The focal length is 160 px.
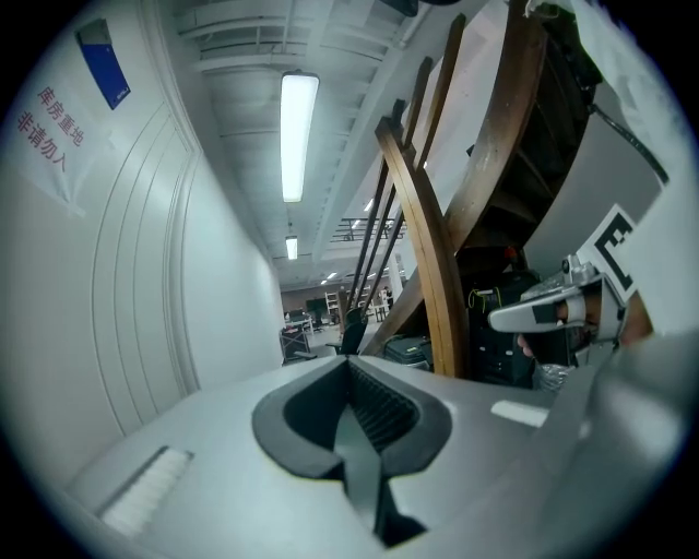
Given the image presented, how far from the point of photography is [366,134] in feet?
3.312

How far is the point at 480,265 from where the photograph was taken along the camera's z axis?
40.33 inches

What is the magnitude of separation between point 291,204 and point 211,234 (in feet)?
4.536

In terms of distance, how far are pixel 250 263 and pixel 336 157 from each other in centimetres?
150.9

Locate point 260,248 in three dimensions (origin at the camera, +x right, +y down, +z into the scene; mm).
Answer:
(-1416, -500, 2477)

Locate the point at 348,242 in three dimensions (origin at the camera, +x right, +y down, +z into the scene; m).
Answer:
(0.025, -0.832, 3.729)

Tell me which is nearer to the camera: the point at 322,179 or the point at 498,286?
the point at 498,286

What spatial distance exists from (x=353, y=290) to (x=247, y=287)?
1.214m

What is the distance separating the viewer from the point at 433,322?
2.565 ft

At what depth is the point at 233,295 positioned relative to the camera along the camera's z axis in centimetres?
114.8

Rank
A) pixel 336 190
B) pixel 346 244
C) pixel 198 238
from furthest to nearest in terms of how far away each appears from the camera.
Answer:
pixel 346 244 > pixel 336 190 > pixel 198 238

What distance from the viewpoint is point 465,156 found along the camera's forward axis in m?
1.531

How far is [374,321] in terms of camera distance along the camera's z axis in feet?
12.313

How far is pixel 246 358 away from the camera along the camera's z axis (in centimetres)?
113.0

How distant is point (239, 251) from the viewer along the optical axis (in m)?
1.437

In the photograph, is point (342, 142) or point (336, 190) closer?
point (342, 142)

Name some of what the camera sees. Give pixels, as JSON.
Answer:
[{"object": "door", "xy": [99, 274]}]

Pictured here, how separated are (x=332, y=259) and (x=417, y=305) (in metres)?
2.698
